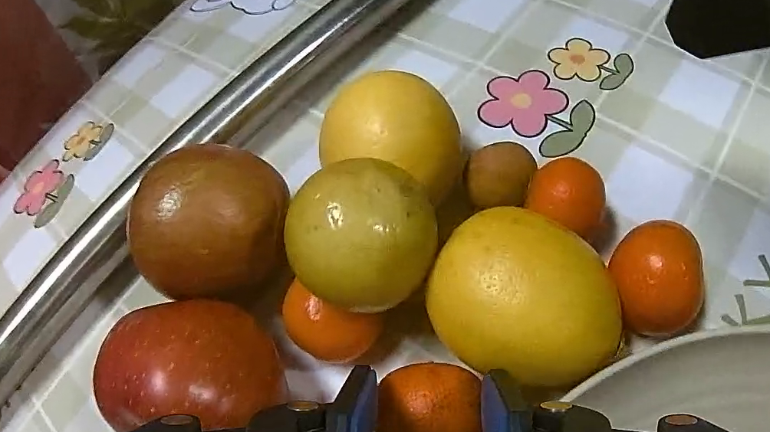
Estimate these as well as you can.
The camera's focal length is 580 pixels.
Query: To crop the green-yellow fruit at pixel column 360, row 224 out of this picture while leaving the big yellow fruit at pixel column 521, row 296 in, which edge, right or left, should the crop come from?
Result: Left
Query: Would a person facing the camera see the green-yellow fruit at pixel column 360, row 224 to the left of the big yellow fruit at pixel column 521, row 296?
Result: No
